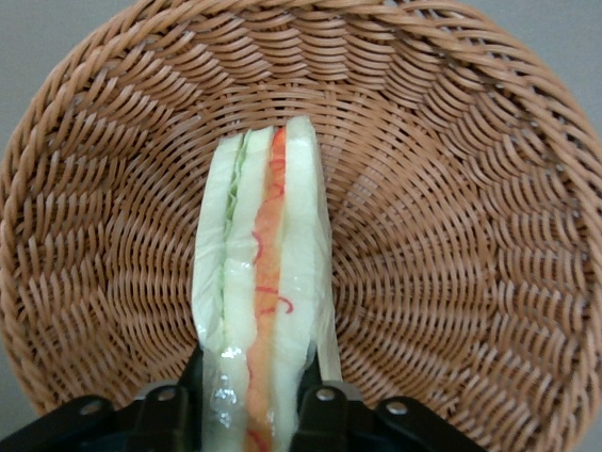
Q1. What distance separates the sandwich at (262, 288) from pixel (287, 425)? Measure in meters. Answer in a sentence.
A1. The Euclidean distance from the sandwich at (262, 288) to pixel (287, 425) measures 0.044 meters.

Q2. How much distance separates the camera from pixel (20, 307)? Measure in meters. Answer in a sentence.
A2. Pixel (20, 307) is at a depth of 0.207 meters.

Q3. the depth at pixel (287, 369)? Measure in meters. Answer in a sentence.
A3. The distance between the camera and pixel (287, 369) comes out to 0.134 meters.

